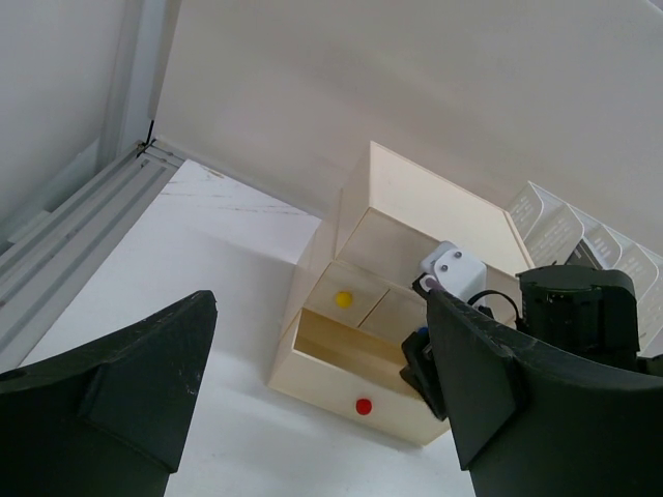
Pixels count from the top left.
From the lens, the surface at (328, 41) is about 63.0 cm away.
The depth of the surface at (287, 479) is 41.2 cm.
The distance from the camera to the surface at (528, 145) exceeds that to the surface at (66, 49) by 18.7 cm.
The camera is separated from the surface at (156, 263) by 53.2 cm.
The distance between the camera and the surface at (8, 290) comes out to 43.1 cm.
From where the picture was taken, the surface at (458, 125) is about 69.6 cm away.
